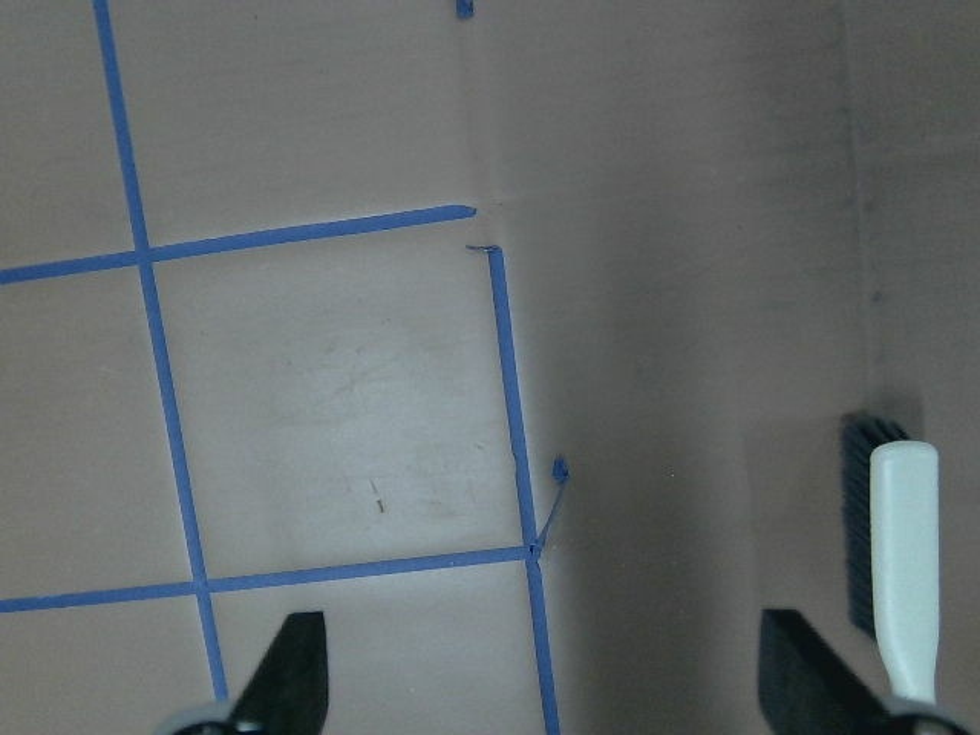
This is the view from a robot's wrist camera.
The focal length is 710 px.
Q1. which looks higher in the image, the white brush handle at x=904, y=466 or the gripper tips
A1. The white brush handle at x=904, y=466.

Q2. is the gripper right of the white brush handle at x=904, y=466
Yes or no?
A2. No.

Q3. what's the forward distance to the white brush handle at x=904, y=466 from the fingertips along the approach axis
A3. ~0.264 m.

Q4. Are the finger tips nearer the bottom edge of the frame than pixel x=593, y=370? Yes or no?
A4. Yes.

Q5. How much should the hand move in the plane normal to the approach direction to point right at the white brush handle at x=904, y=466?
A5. 0.231 m to the right, 0.030 m down.

